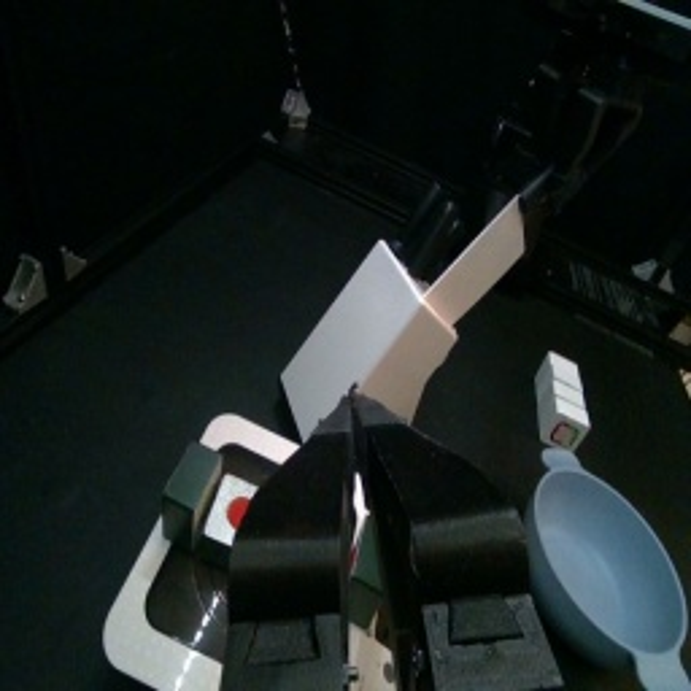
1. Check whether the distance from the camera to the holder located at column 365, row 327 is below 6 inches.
Nope.
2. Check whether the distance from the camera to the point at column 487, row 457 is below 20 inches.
Yep.
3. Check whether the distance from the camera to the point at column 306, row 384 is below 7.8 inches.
Nope.
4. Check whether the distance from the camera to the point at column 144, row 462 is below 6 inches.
Nope.
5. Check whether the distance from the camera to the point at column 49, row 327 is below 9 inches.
Nope.
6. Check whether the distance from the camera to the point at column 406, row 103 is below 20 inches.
Nope.
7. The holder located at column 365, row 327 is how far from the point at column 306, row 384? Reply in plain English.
About 2.6 inches, straight-line.
